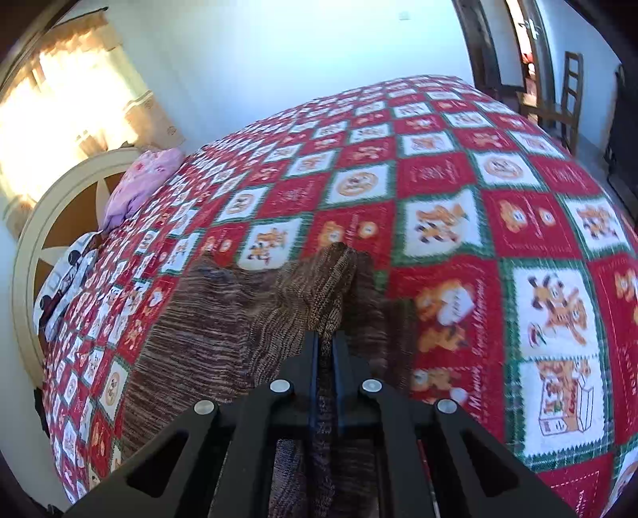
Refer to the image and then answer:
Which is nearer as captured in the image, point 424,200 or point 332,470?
point 332,470

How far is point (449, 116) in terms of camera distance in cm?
33.9

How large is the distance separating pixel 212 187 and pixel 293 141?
0.743 feet

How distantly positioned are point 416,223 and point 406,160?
0.13 metres

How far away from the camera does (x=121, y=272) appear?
493 millimetres

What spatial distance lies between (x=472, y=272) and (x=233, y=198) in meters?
0.38

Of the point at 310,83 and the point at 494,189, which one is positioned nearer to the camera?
the point at 494,189

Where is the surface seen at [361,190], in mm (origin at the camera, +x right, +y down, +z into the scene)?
(48, -100, 278)

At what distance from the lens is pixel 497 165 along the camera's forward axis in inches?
8.48

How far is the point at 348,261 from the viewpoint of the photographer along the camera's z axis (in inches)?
6.09

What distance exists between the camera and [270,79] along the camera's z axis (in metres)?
1.53

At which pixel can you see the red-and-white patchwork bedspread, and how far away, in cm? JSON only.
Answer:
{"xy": [439, 175], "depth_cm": 24.1}

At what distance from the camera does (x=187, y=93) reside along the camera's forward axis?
1633 mm

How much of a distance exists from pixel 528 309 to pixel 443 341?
0.07 metres

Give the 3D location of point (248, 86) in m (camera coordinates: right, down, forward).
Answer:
(-0.630, -1.630, 1.590)

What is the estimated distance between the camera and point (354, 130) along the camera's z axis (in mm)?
428

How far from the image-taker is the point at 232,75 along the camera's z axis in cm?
150.7

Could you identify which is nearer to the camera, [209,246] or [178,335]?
[178,335]
